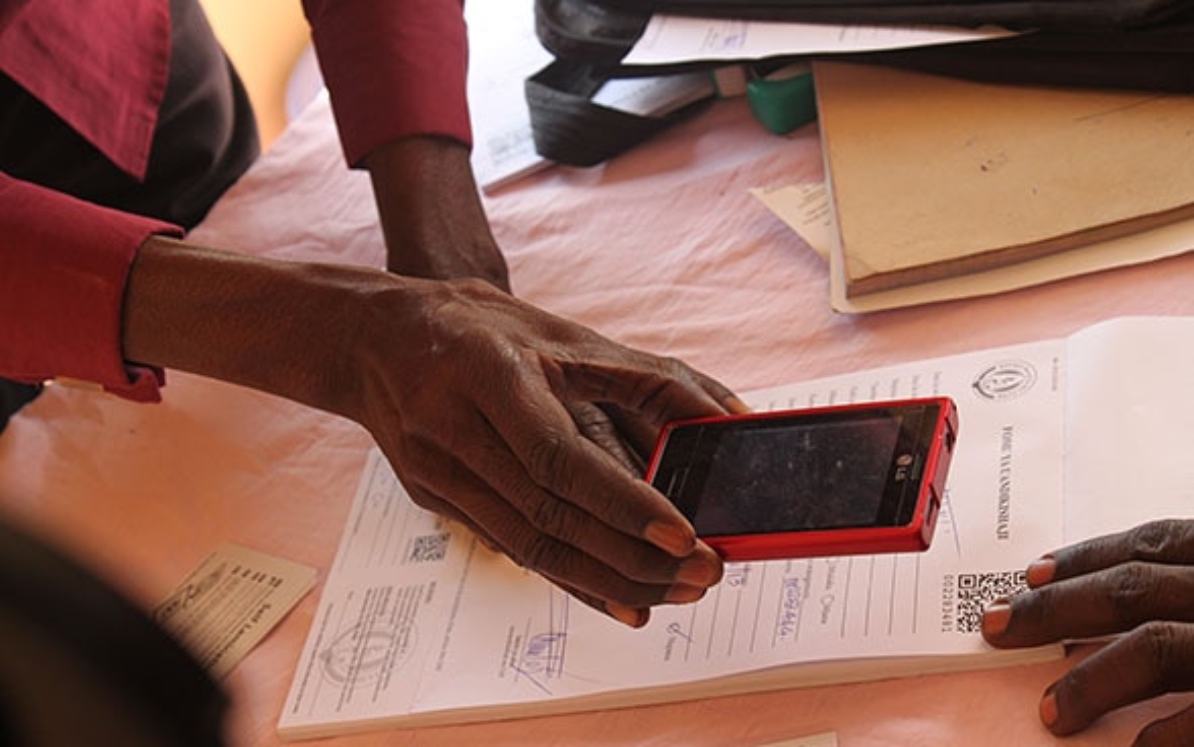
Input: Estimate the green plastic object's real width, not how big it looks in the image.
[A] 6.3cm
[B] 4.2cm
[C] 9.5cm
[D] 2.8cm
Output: D
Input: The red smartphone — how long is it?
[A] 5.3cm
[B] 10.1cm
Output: B
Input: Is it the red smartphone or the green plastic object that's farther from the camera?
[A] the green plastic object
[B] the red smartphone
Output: A
